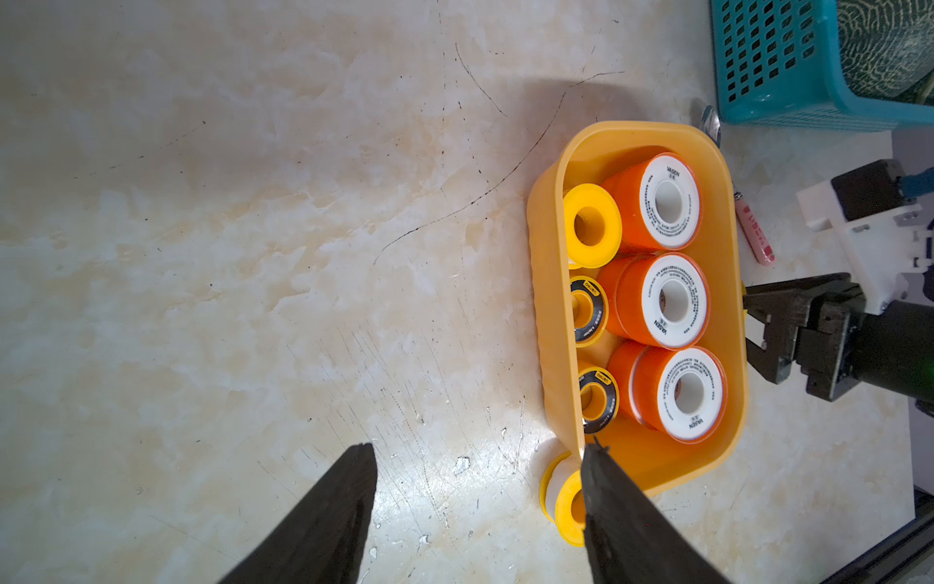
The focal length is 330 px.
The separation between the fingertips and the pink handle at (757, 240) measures 15.8 in.
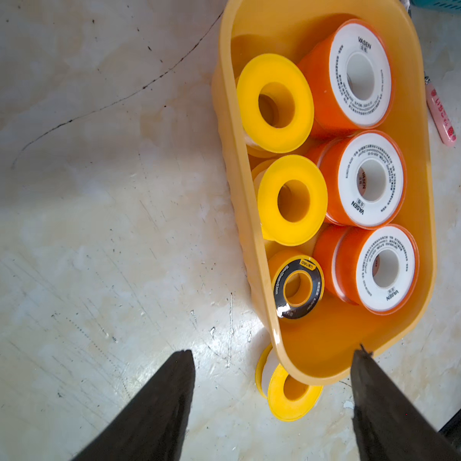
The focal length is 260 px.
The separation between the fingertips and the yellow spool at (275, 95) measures 6.1 in.
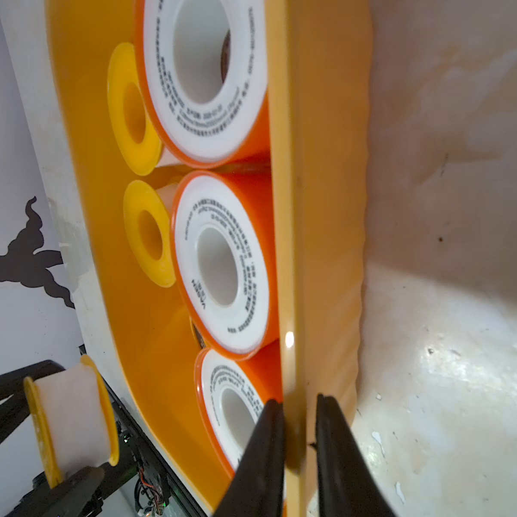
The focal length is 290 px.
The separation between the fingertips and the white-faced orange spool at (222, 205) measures 2.9 in.
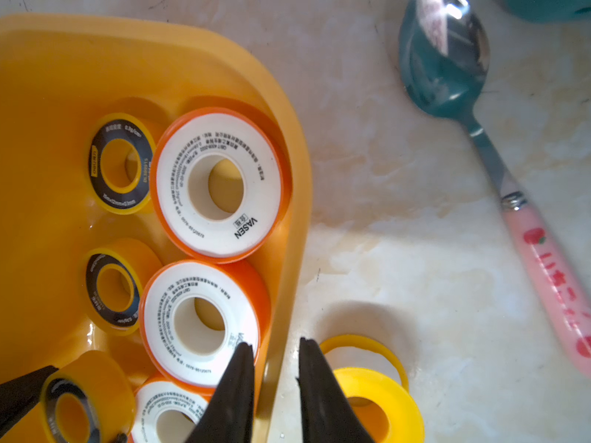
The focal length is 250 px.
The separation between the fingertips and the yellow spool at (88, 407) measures 4.8 in.
